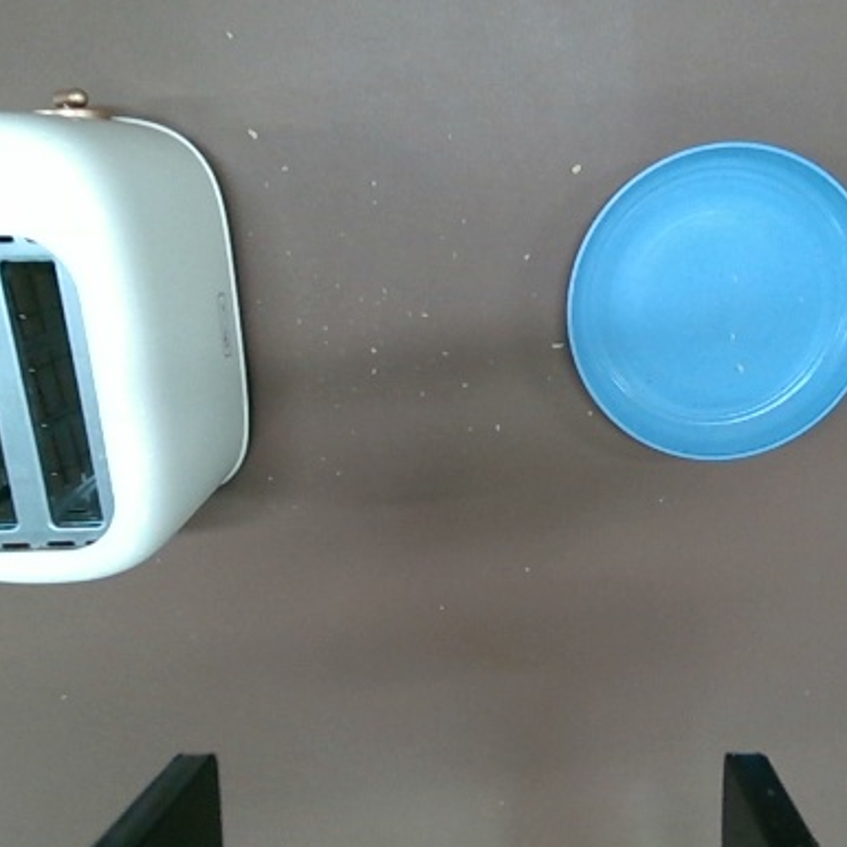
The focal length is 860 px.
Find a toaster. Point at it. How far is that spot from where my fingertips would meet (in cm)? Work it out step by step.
Where the fingertips would meet: pixel (475, 772), depth ≈ 16.4 cm
Toaster: pixel (34, 262), depth ≈ 39.1 cm
Ahead = object depth − fingertip depth = 39.1 − 16.4 = 22.7 cm
Right of the fingertips ≈ -21.8 cm
Down from the fingertips ≈ -14.9 cm
Total distance = √(ahead² + right² + down²) = √(22.7² + (-21.8)² + (-14.9)²) = 34.8 cm
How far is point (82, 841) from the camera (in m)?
0.666
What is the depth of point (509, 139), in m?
0.514
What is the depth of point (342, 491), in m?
0.582
